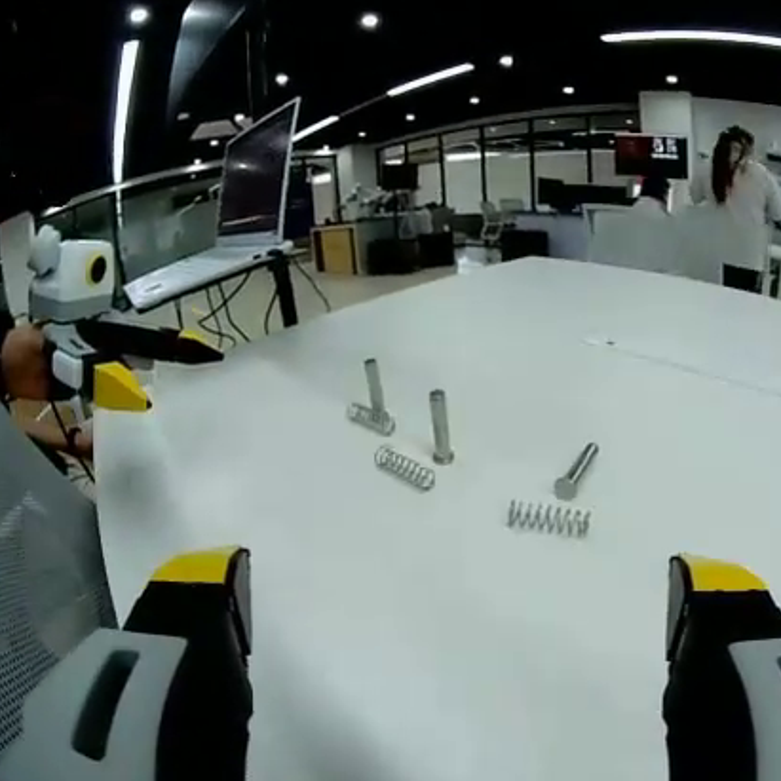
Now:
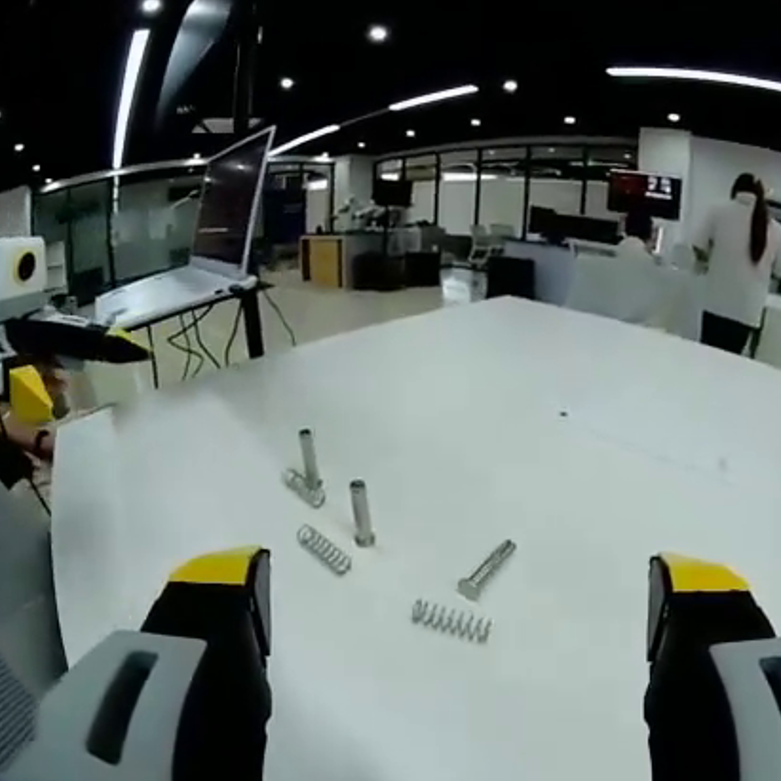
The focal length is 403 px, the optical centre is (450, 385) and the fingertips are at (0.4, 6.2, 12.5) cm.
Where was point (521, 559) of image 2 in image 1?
[605, 459]
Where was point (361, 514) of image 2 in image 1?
[440, 430]
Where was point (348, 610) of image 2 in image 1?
[437, 521]
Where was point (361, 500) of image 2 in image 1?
[441, 412]
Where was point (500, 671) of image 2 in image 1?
[605, 559]
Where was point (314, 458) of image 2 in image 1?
[380, 388]
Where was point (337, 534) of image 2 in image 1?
[416, 453]
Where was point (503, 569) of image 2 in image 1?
[591, 468]
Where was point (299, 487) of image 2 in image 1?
[366, 419]
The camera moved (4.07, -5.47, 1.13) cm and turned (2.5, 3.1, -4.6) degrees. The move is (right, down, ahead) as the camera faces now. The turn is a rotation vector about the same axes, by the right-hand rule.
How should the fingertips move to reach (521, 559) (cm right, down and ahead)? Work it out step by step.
In image 1: (605, 459)
Lens distortion: too large to triangulate
Depth ≈ 28.8 cm
Right of the camera ≈ 5.5 cm
Down from the camera ≈ 13.5 cm
From the fingertips = (right, down, depth) - fingertips = (5.5, 13.5, 28.8) - (0.4, 6.2, 12.5) = (5.1, 7.3, 16.3) cm
Would closing now pinch that exact spot? no
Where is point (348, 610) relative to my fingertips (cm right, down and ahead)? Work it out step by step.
In image 1: (437, 521)
Lens distortion: too large to triangulate
Depth ≈ 23.6 cm
Right of the camera ≈ -6.9 cm
Down from the camera ≈ 15.3 cm
From the fingertips = (right, down, depth) - fingertips = (-6.9, 15.3, 23.6) - (0.4, 6.2, 12.5) = (-7.3, 9.1, 11.1) cm
Would closing now pinch that exact spot? no
